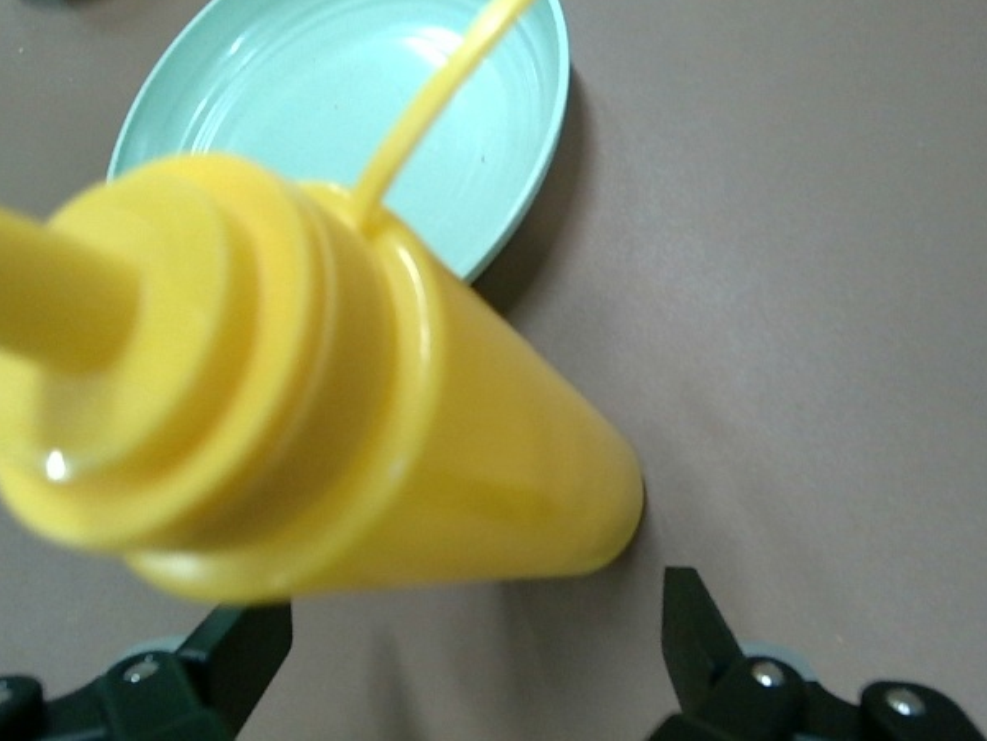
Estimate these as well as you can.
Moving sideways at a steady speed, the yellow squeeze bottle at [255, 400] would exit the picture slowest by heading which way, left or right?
right
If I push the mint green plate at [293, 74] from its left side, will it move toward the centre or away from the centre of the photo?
toward the centre
